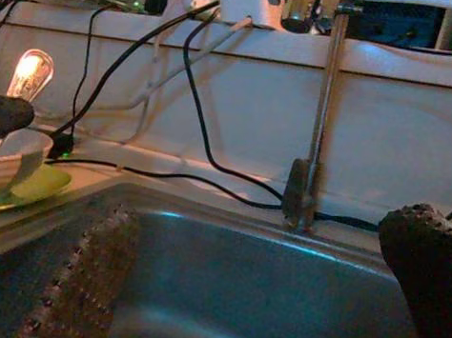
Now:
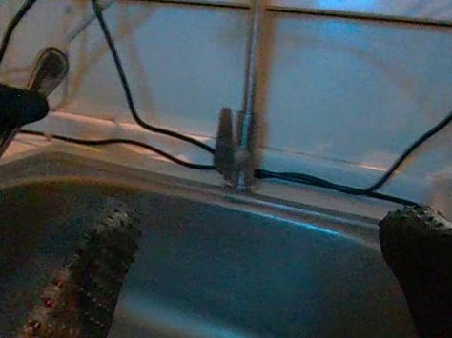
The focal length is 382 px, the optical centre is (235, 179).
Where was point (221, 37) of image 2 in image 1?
[293, 92]
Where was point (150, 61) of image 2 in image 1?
[223, 107]
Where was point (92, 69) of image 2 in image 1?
[168, 110]
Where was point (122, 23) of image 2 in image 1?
[202, 73]
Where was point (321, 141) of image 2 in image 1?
[378, 190]
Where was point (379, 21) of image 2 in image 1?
[442, 88]
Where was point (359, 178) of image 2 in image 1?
hidden
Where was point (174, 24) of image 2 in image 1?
[251, 77]
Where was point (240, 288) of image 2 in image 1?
[298, 323]
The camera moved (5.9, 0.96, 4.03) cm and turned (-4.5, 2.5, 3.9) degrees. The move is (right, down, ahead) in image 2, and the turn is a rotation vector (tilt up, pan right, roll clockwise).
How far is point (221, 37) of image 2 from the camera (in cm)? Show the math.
Match in image 1: (293, 92)
Lens distortion: small
With the camera's turn undone = (293, 92) rotated by (4.5, -2.5, -3.9) degrees = (270, 57)
Shift in x = 270 − 221 = 49 px
Pixels from centre = 270 − 235 = 35 px
Depth = (focal length × move right − pixels from centre × move ahead) / shift = (382 × 5.9 − 35 × 4.03) / 49 = (2253.8 − 141.05) / 49 = 2112.75 / 49 = 43.1 cm
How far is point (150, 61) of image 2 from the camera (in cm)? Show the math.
Match in image 1: (223, 107)
Lens distortion: small
With the camera's turn undone = (223, 107) rotated by (4.5, -2.5, -3.9) degrees = (200, 77)
Shift in x = 200 − 150 = 50 px
Pixels from centre = 200 − 235 = -35 px
Depth = (focal length × move right − pixels from centre × move ahead) / shift = (382 × 5.9 − (-35) × 4.03) / 50 = (2253.8 − (-141.05)) / 50 = 2394.85 / 50 = 47.9 cm
